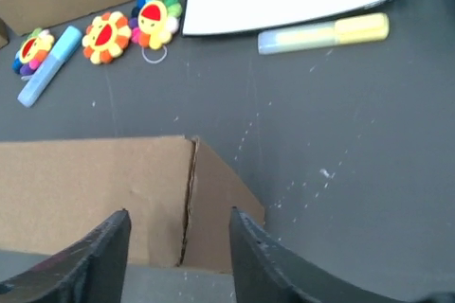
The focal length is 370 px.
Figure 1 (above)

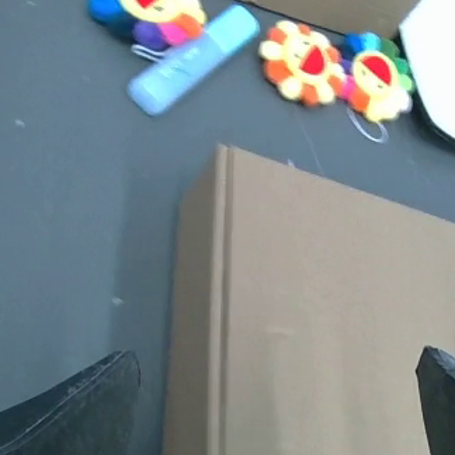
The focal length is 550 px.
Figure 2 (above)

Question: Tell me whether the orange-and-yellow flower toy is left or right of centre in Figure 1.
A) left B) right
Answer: A

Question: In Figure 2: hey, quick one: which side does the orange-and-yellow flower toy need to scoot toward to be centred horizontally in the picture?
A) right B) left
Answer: B

